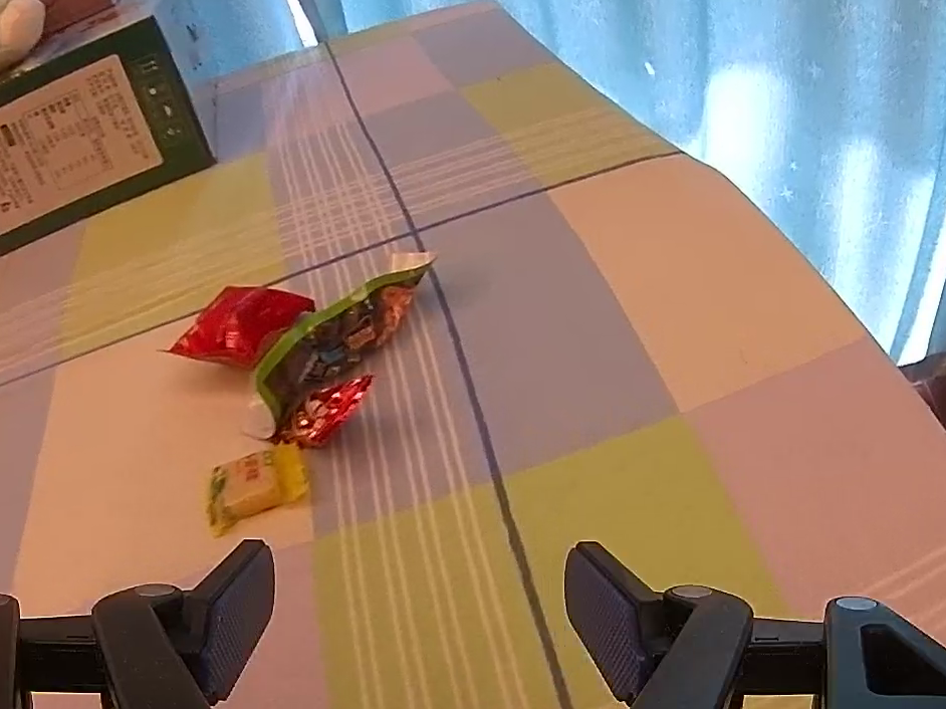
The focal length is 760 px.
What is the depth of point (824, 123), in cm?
78.0
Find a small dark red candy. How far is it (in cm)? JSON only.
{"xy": [316, 419], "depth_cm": 29.1}
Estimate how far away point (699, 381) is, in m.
0.29
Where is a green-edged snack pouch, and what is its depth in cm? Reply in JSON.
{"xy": [327, 341], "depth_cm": 32.5}
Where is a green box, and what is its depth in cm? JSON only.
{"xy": [93, 125], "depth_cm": 49.4}
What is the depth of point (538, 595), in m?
0.25
